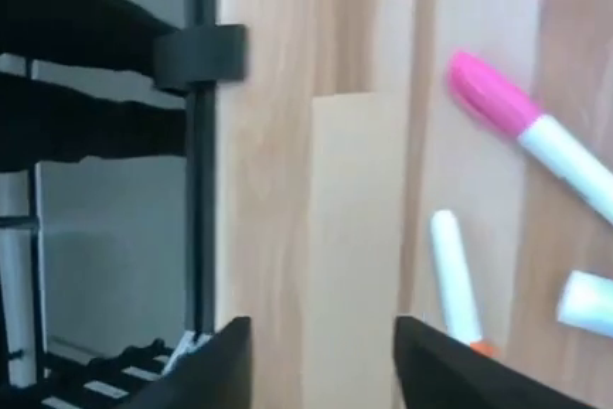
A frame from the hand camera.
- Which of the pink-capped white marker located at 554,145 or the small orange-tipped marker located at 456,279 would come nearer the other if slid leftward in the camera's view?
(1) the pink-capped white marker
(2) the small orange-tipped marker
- 1
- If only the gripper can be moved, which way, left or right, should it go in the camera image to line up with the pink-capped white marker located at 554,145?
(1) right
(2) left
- 1
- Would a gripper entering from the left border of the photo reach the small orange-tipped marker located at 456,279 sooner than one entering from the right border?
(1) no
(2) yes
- 1
